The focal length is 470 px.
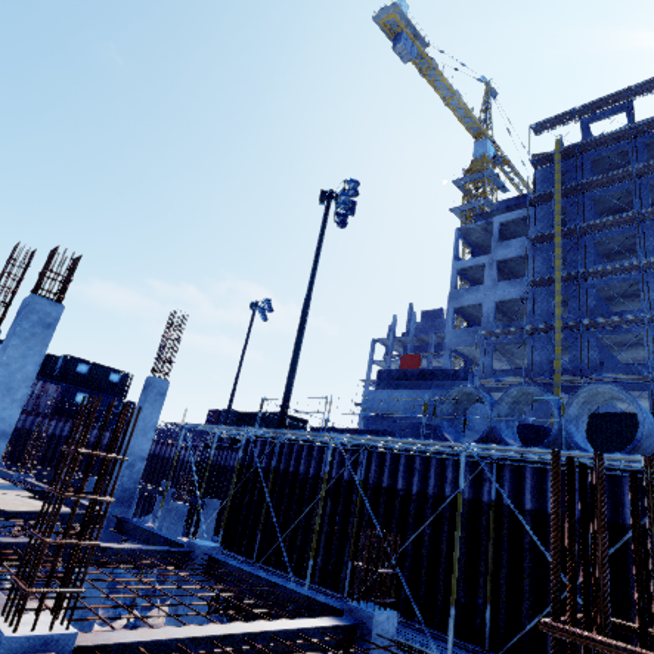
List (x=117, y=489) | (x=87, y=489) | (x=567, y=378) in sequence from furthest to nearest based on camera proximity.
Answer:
1. (x=567, y=378)
2. (x=87, y=489)
3. (x=117, y=489)

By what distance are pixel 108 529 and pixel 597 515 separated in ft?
51.3

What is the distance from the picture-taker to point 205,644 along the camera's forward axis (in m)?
5.83

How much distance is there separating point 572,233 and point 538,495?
105 ft

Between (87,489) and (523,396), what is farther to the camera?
(87,489)

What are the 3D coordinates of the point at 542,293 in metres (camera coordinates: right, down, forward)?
(17.49, -2.83, 37.53)

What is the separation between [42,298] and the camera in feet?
30.0

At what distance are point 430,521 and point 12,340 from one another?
10056 millimetres

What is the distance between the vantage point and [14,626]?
14.8ft

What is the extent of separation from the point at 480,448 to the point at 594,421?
816 inches

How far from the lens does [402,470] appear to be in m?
13.2

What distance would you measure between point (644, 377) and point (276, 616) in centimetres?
2704

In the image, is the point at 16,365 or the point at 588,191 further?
the point at 588,191

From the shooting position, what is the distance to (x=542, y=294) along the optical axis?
3751 centimetres

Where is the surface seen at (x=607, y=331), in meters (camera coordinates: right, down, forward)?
(20.07, 0.24, 33.14)

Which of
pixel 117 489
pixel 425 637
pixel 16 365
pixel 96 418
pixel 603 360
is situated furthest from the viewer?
pixel 96 418

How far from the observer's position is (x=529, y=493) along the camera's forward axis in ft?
35.0

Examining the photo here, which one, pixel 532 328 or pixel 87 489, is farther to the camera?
pixel 532 328

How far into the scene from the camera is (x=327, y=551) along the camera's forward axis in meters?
14.2

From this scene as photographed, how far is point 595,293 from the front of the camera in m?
34.7

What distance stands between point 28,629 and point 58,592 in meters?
0.35

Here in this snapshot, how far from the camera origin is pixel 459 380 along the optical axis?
17813 mm

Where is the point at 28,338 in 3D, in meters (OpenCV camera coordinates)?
(-5.48, 0.19, 8.94)
